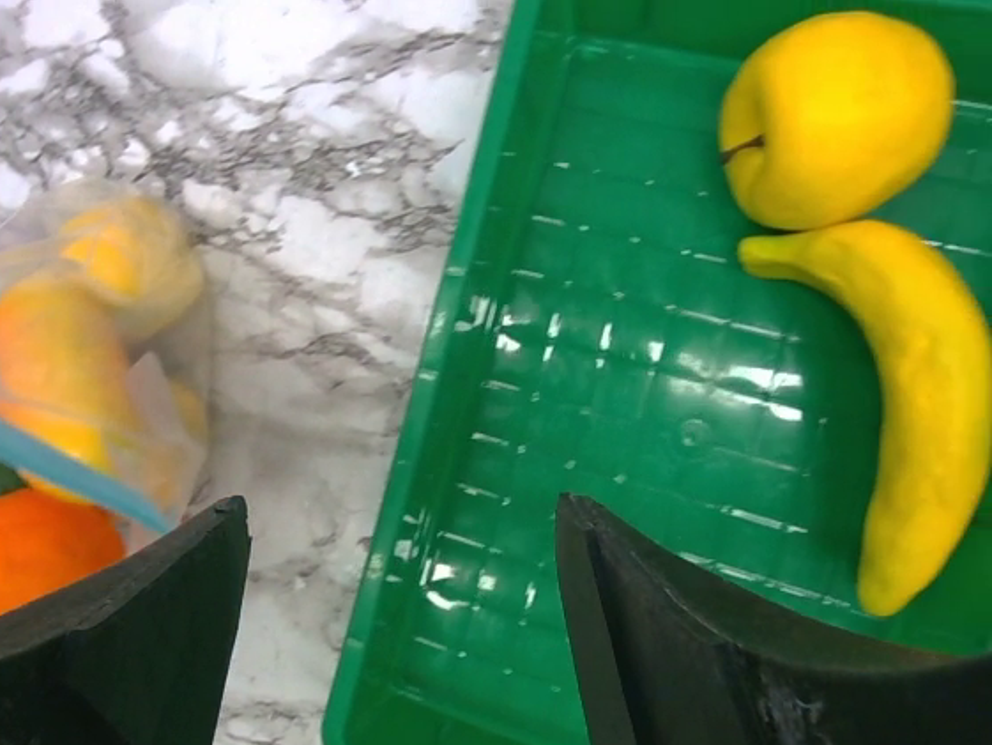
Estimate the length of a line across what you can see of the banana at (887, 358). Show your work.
Real size ≈ 12.7 cm
Opposite edges: (840, 225), (953, 547)
Size in the image = √((953 − 840)² + (547 − 225)²) = 341 px
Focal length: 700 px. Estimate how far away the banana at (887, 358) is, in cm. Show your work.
Distance from the camera = focal length × real size ÷ size in the image = 700 × 12.7 ÷ 341 = 26.1 cm
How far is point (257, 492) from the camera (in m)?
0.384
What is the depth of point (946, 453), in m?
0.245
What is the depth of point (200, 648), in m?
0.114
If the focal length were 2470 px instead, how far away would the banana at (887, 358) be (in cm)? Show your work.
Distance from the camera = focal length × real size ÷ size in the image = 2470 × 12.7 ÷ 341 = 92.0 cm
